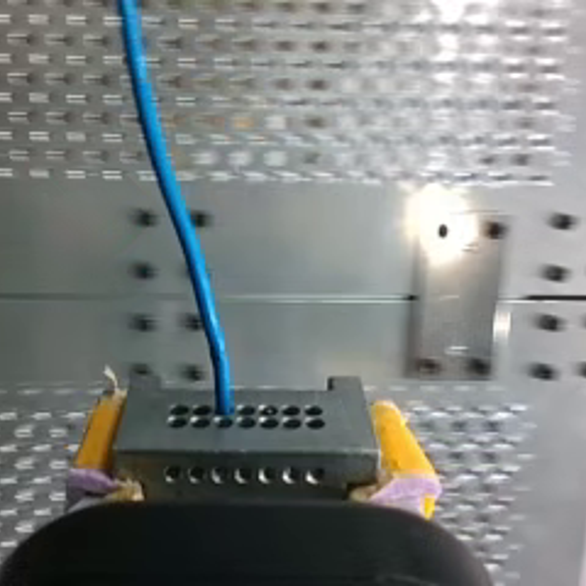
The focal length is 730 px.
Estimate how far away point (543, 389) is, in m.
0.45
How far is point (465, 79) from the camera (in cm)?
41.4
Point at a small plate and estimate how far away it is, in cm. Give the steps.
Position in the image: (455, 299)
Endpoints: (455, 189), (455, 379)
Size in the image = 379 − 189 = 190 px
True size ≈ 11.3 cm
Distance from the camera = focal length × true size ÷ size in the image = 730 × 11.3 ÷ 190 = 43.4 cm
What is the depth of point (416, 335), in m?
0.44
